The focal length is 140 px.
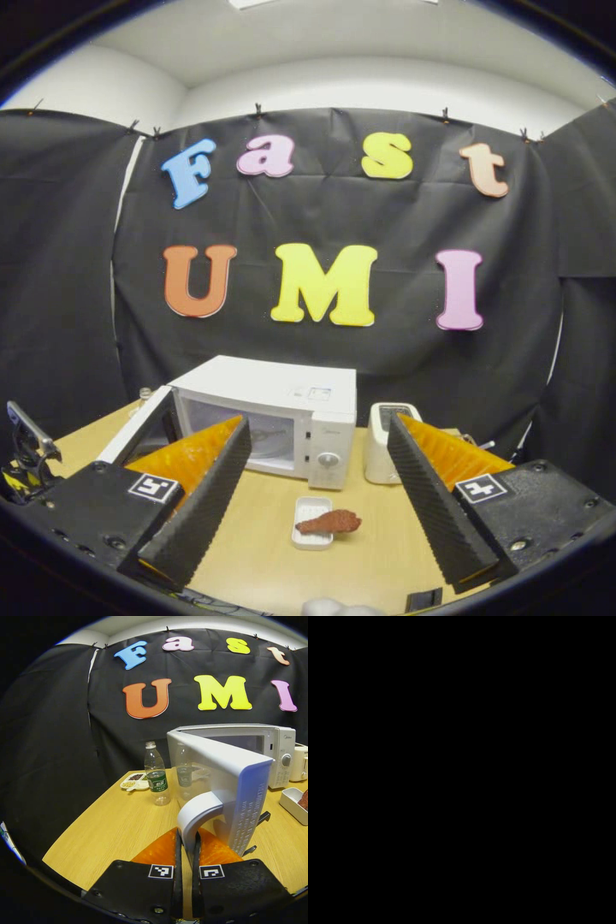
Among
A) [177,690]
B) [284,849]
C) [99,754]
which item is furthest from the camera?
[99,754]

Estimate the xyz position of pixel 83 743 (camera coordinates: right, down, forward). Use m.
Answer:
(-0.444, -0.181, 0.751)

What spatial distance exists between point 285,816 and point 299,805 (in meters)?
0.054

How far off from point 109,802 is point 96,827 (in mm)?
141

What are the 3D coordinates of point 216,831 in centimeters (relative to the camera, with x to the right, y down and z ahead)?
(6.0, 7.3, 11.6)

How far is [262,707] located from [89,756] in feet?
3.637

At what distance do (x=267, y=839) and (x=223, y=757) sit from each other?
262 mm

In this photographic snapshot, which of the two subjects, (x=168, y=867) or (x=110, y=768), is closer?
(x=168, y=867)

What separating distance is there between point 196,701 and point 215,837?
2.526 feet

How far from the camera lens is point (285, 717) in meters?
0.496

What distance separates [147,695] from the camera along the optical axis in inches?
27.38

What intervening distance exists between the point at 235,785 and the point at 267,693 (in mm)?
935

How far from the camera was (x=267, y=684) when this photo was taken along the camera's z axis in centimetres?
47.9

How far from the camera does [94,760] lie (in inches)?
32.07

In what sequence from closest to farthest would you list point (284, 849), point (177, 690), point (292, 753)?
point (284, 849) → point (292, 753) → point (177, 690)

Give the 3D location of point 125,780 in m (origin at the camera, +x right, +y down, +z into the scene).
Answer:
(-0.134, 0.054, 0.628)

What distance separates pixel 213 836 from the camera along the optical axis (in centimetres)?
10.3

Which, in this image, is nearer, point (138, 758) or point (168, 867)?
point (168, 867)

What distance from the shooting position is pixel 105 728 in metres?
0.784

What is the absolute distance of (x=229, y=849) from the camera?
0.258 ft

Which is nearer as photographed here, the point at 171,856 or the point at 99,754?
the point at 171,856

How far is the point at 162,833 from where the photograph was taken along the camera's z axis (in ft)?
0.976

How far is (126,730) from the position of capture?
765mm
